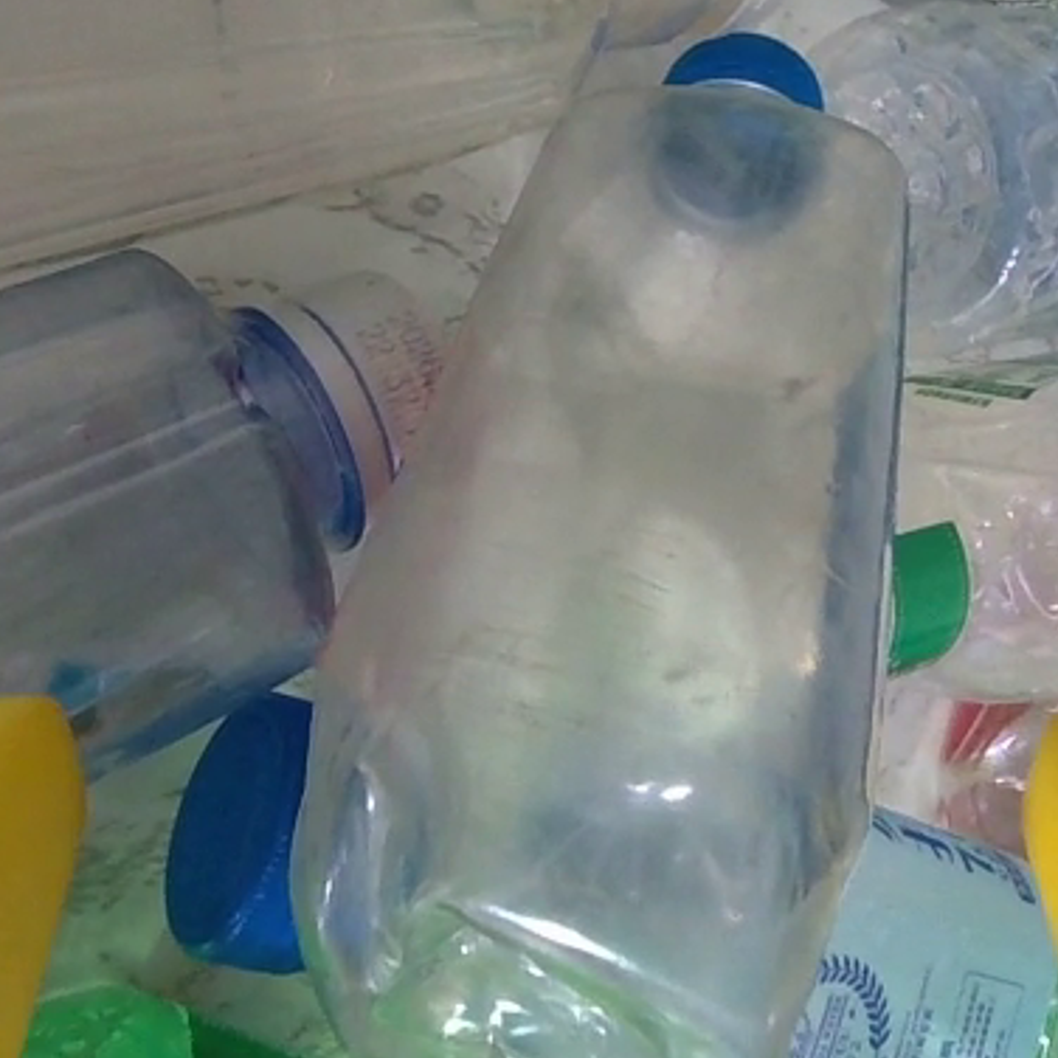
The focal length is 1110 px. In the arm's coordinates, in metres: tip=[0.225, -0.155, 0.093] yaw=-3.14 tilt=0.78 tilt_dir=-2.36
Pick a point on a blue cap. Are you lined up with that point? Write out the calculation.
Blue cap: pixel (243, 831)
Spot straight below the gripper: (231, 615)
Error right in the picture ~ -0.011 m
Error up in the picture ~ -0.020 m
Picture right, in the arm's axes = (cos(yaw), sin(yaw)) = (cos(-3.14), sin(-3.14)) = (-1.000, -0.002)
Picture up, in the arm's axes = (-sin(yaw), cos(yaw)) = (0.002, -1.000)
Move = error right * picture right + error up * picture up = -0.011 * (-1.000, -0.002) + (-0.020) * (0.002, -1.000) = (0.011, 0.020) m
New position = tip + move = (0.225, -0.155) + (0.011, 0.020) = (0.236, -0.135) m
Distance to move = sqrt(0.011**2 + 0.020**2) = 0.023 m
Lined up (within 0.02 m)? 0.023 >= 0.02, so no
